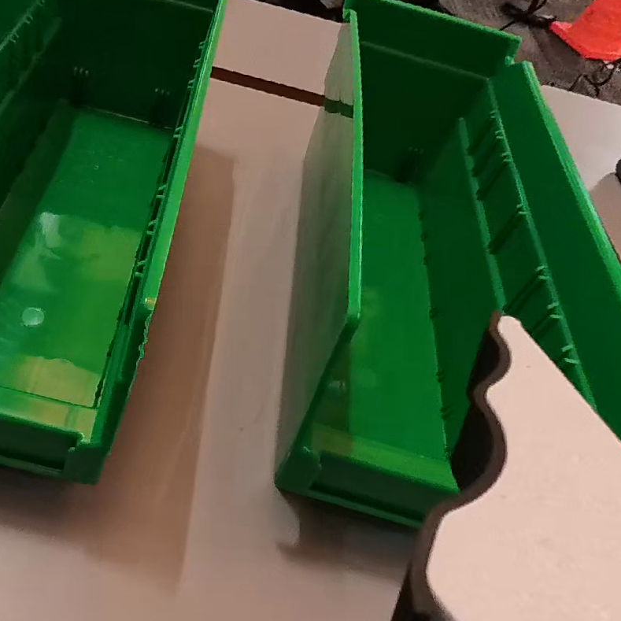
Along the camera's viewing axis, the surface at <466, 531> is 8.1 cm out.
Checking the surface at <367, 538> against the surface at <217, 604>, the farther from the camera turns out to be the surface at <367, 538>.
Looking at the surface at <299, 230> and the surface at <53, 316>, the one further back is the surface at <299, 230>.
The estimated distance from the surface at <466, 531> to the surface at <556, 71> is 319.1 cm.
